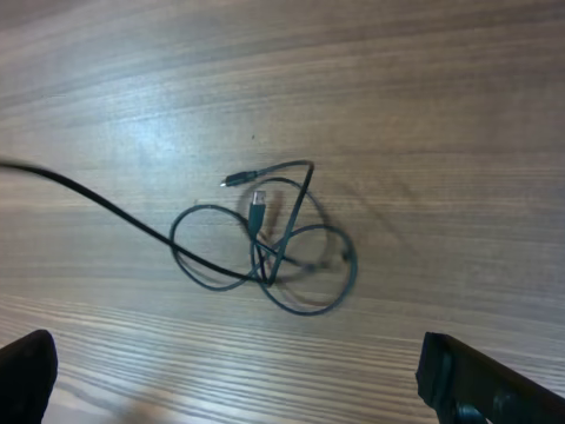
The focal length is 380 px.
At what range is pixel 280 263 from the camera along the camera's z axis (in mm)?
387

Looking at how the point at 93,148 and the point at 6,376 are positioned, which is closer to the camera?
the point at 6,376

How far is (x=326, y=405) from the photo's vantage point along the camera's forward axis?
393 mm

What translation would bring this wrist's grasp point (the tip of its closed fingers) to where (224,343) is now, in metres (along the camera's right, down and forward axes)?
(-0.054, 0.109, 0.319)

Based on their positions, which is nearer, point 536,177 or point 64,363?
point 536,177

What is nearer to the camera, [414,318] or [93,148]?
[414,318]

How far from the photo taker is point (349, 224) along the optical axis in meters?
0.37

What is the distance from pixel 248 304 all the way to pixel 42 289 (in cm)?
28.8

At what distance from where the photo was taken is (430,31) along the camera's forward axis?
1.091 ft

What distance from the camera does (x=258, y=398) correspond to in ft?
1.35

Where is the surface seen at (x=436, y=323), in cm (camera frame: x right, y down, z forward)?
(13.7, 10.0, 35.8)

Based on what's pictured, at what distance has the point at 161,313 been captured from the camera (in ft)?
1.41

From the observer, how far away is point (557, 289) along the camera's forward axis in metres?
0.33

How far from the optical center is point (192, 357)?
0.43m

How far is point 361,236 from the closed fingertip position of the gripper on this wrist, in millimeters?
284

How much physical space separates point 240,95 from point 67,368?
0.41 m

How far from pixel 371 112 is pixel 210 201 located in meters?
0.18

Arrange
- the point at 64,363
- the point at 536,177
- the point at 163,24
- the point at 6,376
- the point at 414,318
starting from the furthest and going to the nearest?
the point at 64,363
the point at 163,24
the point at 414,318
the point at 536,177
the point at 6,376

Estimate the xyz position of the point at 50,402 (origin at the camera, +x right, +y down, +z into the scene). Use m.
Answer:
(-0.318, 0.261, 0.491)

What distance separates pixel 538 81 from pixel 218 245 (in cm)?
31.4

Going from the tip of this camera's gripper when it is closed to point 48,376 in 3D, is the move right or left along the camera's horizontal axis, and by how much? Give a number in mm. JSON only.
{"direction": "left", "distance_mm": 47}

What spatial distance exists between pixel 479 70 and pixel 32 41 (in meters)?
0.49

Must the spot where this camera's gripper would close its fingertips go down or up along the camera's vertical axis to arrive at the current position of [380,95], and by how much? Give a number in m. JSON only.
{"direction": "up", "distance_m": 0.137}

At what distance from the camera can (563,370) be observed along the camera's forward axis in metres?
0.34

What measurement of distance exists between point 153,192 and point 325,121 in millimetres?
201

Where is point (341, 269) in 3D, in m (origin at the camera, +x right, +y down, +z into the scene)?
(0.056, 0.055, 0.373)

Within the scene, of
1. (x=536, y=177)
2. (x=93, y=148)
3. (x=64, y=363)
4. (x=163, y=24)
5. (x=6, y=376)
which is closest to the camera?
(x=6, y=376)
